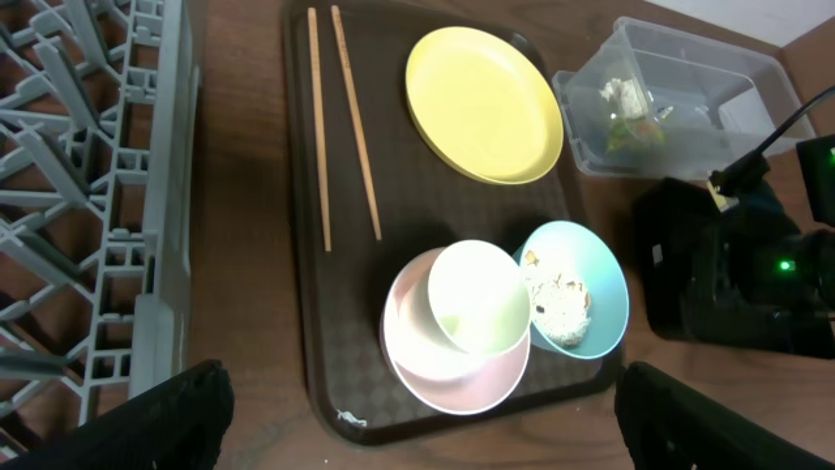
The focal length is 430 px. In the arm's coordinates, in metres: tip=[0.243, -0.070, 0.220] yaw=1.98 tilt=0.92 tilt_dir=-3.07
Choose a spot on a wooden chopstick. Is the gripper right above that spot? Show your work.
Wooden chopstick: at (367, 180)
Going straight down, the gripper lands at: (283, 400)
Offset right in the image ≈ 0.045 m
Offset up in the image ≈ 0.178 m
Image right, in the arm's axes = (cos(yaw), sin(yaw)) = (cos(1.98), sin(1.98)) = (-0.398, 0.917)
Image up, in the arm's axes = (-sin(yaw), cos(yaw)) = (-0.917, -0.398)
Move = offset right × image right + offset up × image up = 0.045 × (-0.398, 0.917) + 0.178 × (-0.917, -0.398) = (-0.181, -0.030) m
Goal = tip + move = (0.243, -0.070) + (-0.181, -0.030) = (0.062, -0.100) m
Distance to move = √((-0.181)² + (-0.030)²) = 0.183 m
Lined up (within 0.02 m)? 0.183 ≥ 0.02, so no
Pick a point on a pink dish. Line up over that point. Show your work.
Pink dish: at (462, 384)
Going straight down, the gripper lands at: (283, 400)
Offset right in the image ≈ 0.124 m
Offset up in the image ≈ 0.014 m
Image right, in the arm's axes = (cos(yaw), sin(yaw)) = (cos(1.98), sin(1.98)) = (-0.398, 0.917)
Image up, in the arm's axes = (-sin(yaw), cos(yaw)) = (-0.917, -0.398)
Move = offset right × image right + offset up × image up = 0.124 × (-0.398, 0.917) + 0.014 × (-0.917, -0.398) = (-0.062, 0.108) m
Goal = tip + move = (0.243, -0.070) + (-0.062, 0.108) = (0.181, 0.038) m
Distance to move = √((-0.062)² + 0.108²) = 0.125 m
Already lined up (within 0.02 m)? 0.125 ≥ 0.02, so no
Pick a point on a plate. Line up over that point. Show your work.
Plate: at (483, 102)
Going straight down, the gripper lands at: (283, 400)
Offset right in the image ≈ 0.165 m
Offset up in the image ≈ 0.299 m
Image right, in the arm's axes = (cos(yaw), sin(yaw)) = (cos(1.98), sin(1.98)) = (-0.398, 0.917)
Image up, in the arm's axes = (-sin(yaw), cos(yaw)) = (-0.917, -0.398)
Move = offset right × image right + offset up × image up = 0.165 × (-0.398, 0.917) + 0.299 × (-0.917, -0.398) = (-0.340, 0.032) m
Goal = tip + move = (0.243, -0.070) + (-0.340, 0.032) = (-0.097, -0.038) m
Distance to move = √((-0.340)² + 0.032²) = 0.342 m
Already lined up (within 0.02 m)? 0.342 ≥ 0.02, so no
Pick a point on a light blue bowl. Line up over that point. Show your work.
Light blue bowl: at (564, 243)
Going straight down, the gripper lands at: (283, 400)
Offset right in the image ≈ 0.239 m
Offset up in the image ≈ 0.146 m
Image right, in the arm's axes = (cos(yaw), sin(yaw)) = (cos(1.98), sin(1.98)) = (-0.398, 0.917)
Image up, in the arm's axes = (-sin(yaw), cos(yaw)) = (-0.917, -0.398)
Move = offset right × image right + offset up × image up = 0.239 × (-0.398, 0.917) + 0.146 × (-0.917, -0.398) = (-0.229, 0.161) m
Goal = tip + move = (0.243, -0.070) + (-0.229, 0.161) = (0.014, 0.091) m
Distance to move = √((-0.229)² + 0.161²) = 0.280 m
Already lined up (within 0.02 m)? 0.280 ≥ 0.02, so no
